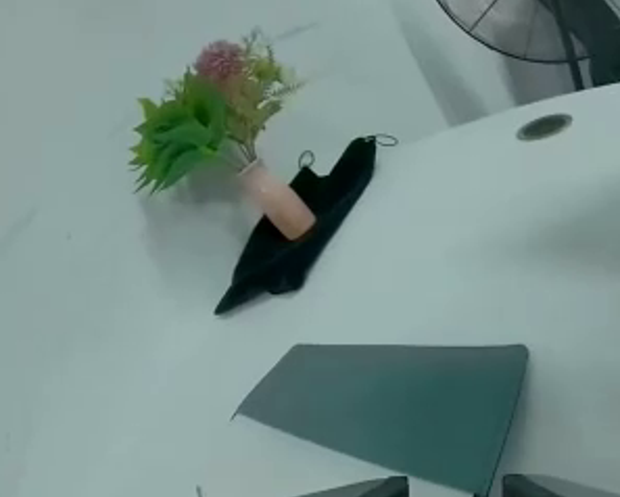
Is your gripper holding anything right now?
Nothing clearly held; fingers apart
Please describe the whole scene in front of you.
The view is tilted and shows a white table with a flat teal panel near my dark gripper fingers. Beyond it, a pink vase with green leaves and pinkish flowers is on a black drawstring pouch. Part of a fan shows at the top right, near a round grommet in the tabletop.
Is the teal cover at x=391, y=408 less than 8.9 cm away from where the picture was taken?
no
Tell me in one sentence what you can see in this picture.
A white table holds a flat teal item and a pink vase of flowers and leaves with a black cloth pouch beneath it.
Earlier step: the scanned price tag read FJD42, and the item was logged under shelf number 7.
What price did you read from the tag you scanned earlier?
FJD42
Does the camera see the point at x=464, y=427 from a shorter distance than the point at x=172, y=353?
yes
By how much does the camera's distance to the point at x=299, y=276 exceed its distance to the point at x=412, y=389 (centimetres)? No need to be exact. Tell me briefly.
23 cm farther.
